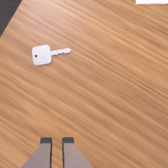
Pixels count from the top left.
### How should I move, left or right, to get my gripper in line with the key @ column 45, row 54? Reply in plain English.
In the photo, the key @ column 45, row 54 is found to the left of the gripper.

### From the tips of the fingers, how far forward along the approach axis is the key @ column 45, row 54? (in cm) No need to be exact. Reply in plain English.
Looking down the gripper's axis, the fingertips are behind the key @ column 45, row 54 by 19 cm.

